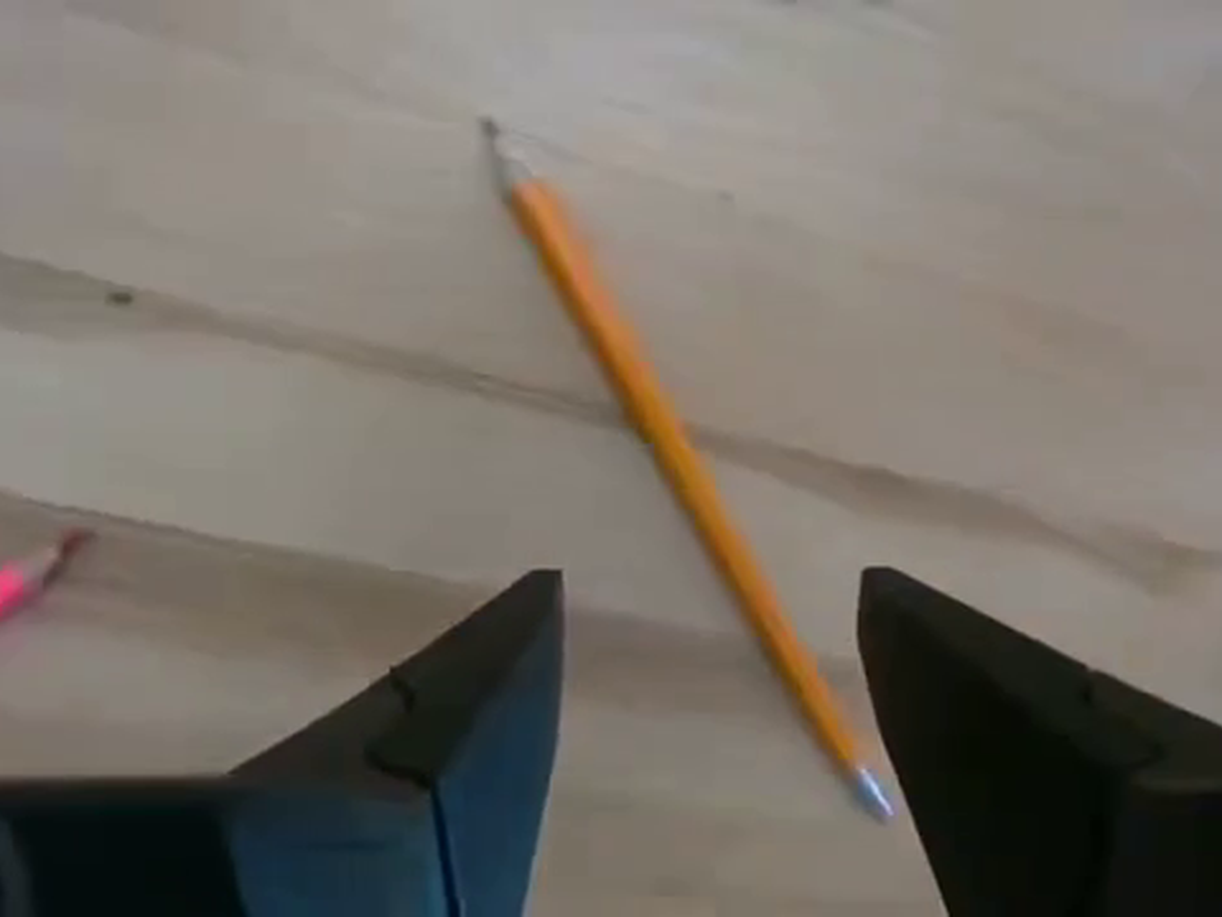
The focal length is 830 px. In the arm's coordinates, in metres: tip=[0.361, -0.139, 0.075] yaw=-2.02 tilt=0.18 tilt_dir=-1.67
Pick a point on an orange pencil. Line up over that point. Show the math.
Orange pencil: pixel (660, 436)
Where the gripper would land: (627, 450)
Error right in the image ≈ 0.007 m
Error up in the image ≈ 0.003 m
Image right, in the arm's axes = (cos(yaw), sin(yaw)) = (cos(-2.02), sin(-2.02)) = (-0.434, -0.901)
Image up, in the arm's axes = (-sin(yaw), cos(yaw)) = (0.901, -0.434)
Move = error right × image right + error up × image up = 0.007 × (-0.434, -0.901) + 0.003 × (0.901, -0.434) = (0.000, -0.008) m
Goal = tip + move = (0.361, -0.139) + (0.000, -0.008) = (0.361, -0.147) m
Length of the move = √(0.000² + (-0.008)²) = 0.008 m
Lined up before moving (within 0.02 m)? 0.008 < 0.02, so yes
